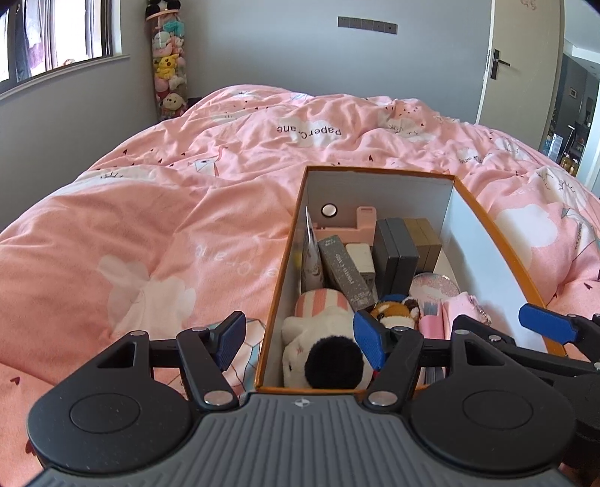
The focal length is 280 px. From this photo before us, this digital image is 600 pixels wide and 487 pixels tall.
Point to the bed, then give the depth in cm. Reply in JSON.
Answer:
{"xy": [149, 225], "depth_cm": 37.0}

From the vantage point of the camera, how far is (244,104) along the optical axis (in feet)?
3.104

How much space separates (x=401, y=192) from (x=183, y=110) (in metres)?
2.123

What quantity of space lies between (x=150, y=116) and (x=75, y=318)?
216.8 centimetres

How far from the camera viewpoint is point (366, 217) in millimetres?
377

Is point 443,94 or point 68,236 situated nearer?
point 68,236

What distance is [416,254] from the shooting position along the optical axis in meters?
0.277

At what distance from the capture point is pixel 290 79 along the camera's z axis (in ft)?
6.008

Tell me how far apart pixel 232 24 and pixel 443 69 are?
162.7cm

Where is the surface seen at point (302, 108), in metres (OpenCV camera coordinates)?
(0.005, -0.400, 0.717)

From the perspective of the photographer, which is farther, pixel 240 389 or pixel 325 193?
pixel 325 193

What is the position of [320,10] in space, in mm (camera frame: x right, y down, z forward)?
(144, -1730, 1458)

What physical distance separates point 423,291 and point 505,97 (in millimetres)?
2263

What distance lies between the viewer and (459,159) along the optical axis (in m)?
0.678

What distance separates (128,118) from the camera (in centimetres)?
155.5

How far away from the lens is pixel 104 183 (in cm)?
36.1

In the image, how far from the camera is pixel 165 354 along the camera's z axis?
0.277ft

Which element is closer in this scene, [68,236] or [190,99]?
[68,236]
